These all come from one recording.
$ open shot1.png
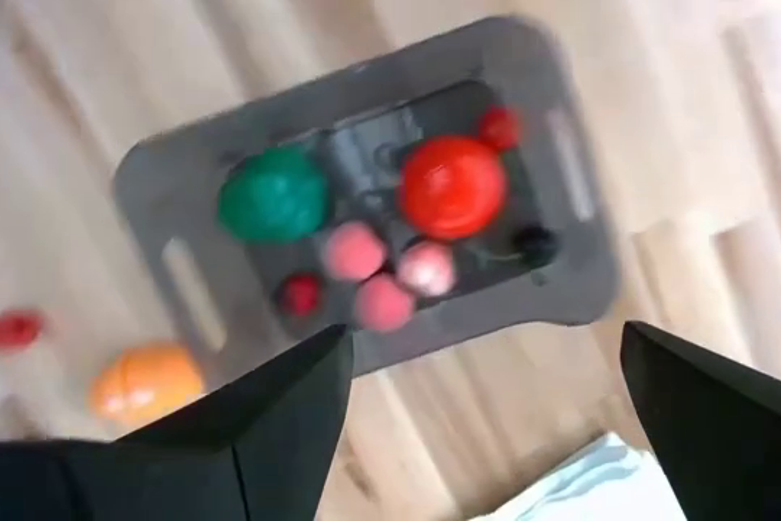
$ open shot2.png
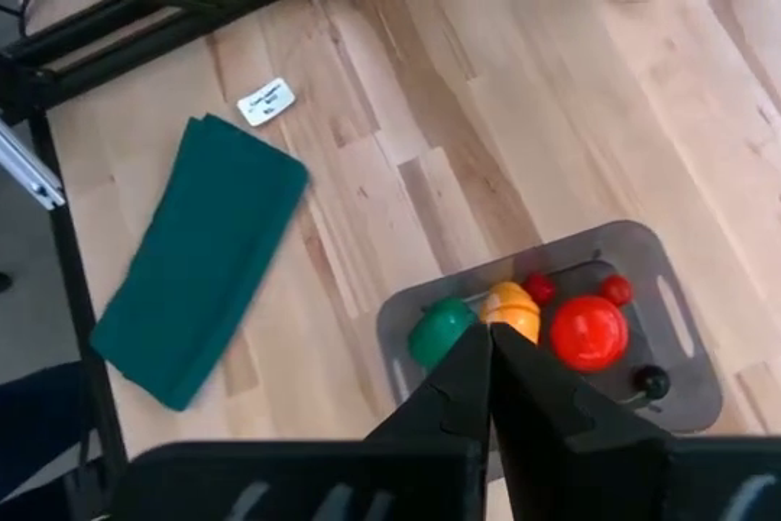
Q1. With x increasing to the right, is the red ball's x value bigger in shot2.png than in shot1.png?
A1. yes

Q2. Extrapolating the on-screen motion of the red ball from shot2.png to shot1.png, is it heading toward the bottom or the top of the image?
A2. the top

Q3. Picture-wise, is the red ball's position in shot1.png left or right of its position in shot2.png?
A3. left

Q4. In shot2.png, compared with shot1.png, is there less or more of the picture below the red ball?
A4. less

